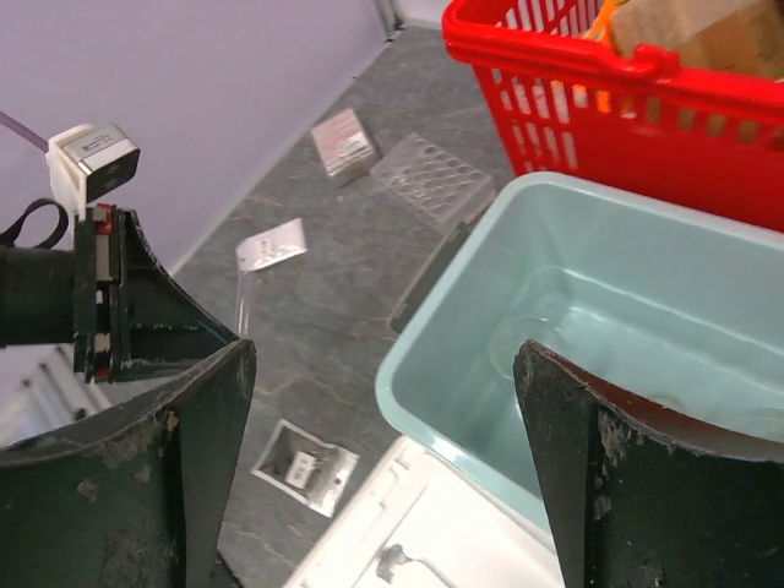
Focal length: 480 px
(1) If I poke the red basket at <654, 128> on its left side, will it slide toward the centre of the photo?
1) yes
2) no
Solution: 2) no
(2) For the red basket at <654, 128> to come early in a sideways sweep across the picture, which side should the sweep start on, right or left?
1) left
2) right
Solution: 2) right
